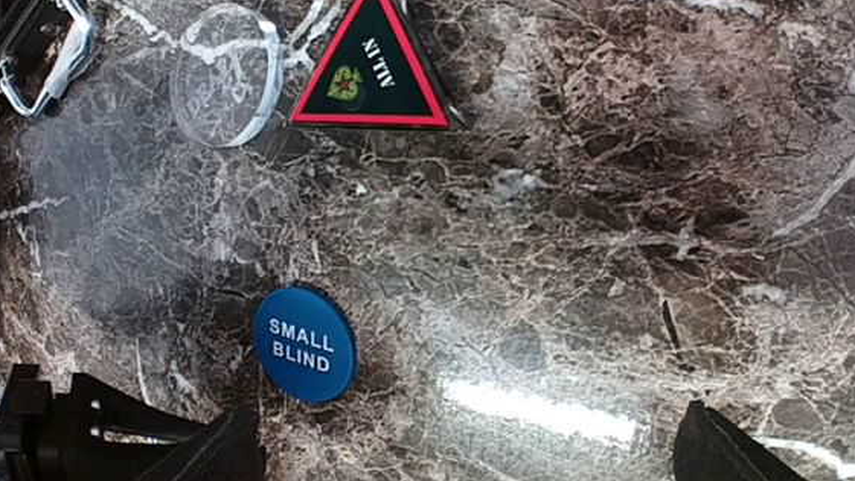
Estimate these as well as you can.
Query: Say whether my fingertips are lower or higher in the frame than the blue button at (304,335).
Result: Lower
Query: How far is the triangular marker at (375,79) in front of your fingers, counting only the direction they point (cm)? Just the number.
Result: 10.5
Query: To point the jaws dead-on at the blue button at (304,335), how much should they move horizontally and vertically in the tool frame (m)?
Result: left 0.064; down 0.049
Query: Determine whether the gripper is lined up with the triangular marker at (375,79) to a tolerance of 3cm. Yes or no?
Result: No
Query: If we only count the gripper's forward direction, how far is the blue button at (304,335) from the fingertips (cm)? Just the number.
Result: 8.4
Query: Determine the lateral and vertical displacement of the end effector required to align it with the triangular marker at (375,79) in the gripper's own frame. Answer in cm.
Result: left 3.1; up 4.4
